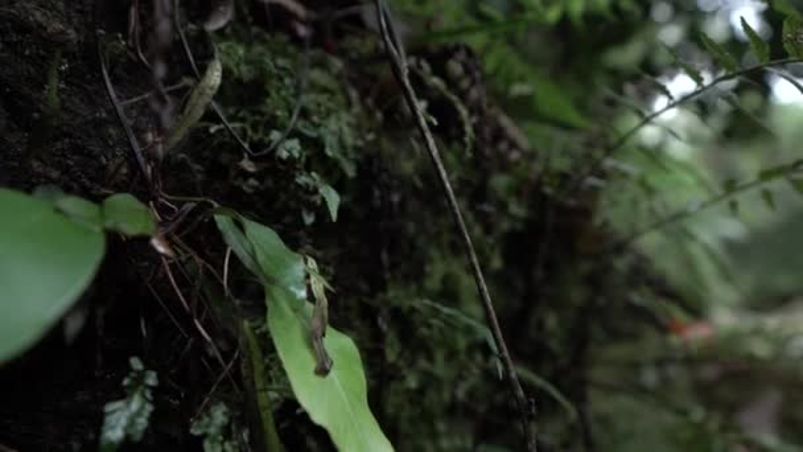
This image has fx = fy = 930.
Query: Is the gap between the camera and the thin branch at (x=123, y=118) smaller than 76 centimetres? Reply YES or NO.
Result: YES.
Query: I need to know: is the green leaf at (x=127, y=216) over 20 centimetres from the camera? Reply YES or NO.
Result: YES.
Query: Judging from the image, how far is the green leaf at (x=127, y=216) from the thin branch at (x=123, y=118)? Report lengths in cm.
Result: Approximately 9.0 centimetres.
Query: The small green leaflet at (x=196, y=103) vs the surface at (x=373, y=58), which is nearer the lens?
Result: The small green leaflet at (x=196, y=103).
